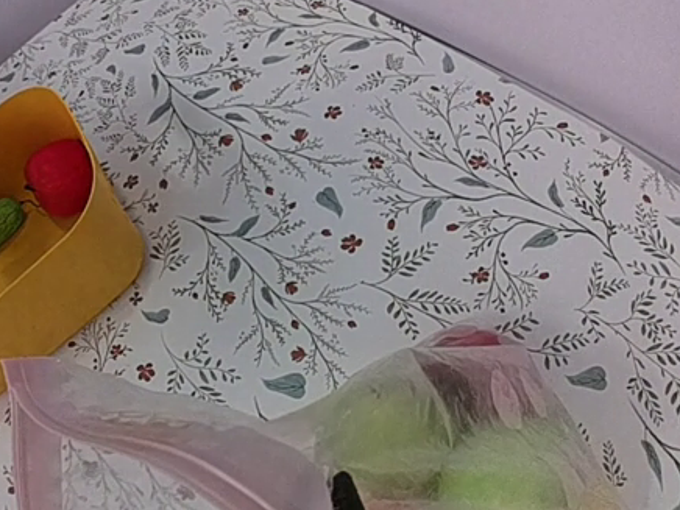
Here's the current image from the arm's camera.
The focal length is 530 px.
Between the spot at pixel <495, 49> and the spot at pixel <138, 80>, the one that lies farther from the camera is the spot at pixel <138, 80>.
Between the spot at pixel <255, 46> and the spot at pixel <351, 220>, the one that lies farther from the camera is the spot at pixel <255, 46>.
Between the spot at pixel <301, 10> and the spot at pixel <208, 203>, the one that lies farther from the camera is the spot at pixel <301, 10>.
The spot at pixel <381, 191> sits 0.452 m from the camera.
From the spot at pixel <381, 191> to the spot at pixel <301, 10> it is 0.273 m.
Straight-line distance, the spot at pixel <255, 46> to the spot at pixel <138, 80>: 0.146 m.
